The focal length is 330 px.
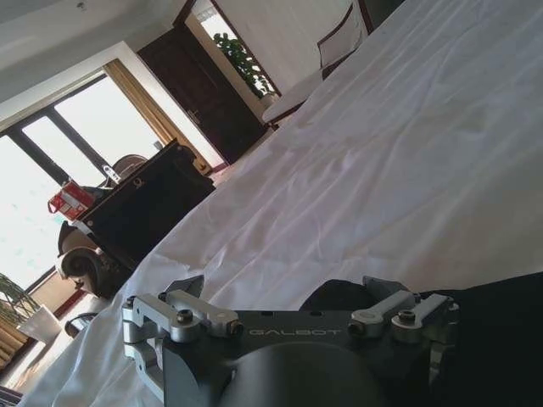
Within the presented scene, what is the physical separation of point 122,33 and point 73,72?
2.704ft

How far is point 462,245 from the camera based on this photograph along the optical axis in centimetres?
21.6

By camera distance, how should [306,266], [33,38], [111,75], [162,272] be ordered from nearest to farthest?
[306,266]
[162,272]
[33,38]
[111,75]

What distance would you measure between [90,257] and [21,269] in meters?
1.210

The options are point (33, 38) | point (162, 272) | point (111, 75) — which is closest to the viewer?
point (162, 272)

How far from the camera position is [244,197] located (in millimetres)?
591

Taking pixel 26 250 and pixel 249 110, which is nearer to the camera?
pixel 26 250

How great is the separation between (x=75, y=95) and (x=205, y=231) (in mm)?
4990

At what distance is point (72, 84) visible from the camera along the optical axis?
436.6cm

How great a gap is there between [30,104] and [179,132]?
1872mm

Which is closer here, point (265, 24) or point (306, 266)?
point (306, 266)

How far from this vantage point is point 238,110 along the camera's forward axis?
507.2 cm

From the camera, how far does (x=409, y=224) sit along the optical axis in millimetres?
264

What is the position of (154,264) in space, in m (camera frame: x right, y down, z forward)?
(-0.183, 0.092, 0.538)

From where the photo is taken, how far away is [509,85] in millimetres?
316

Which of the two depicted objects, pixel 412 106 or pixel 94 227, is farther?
pixel 94 227

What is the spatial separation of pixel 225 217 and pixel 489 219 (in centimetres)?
41.2

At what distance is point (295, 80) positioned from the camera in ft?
13.790

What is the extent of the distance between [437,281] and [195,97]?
16.317 ft

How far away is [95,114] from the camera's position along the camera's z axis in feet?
15.271

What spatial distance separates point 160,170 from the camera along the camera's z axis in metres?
3.187

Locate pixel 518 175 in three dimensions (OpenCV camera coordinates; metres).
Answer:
(0.174, -0.022, 0.228)

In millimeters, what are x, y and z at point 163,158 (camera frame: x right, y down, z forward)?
(-1004, -467, 3191)
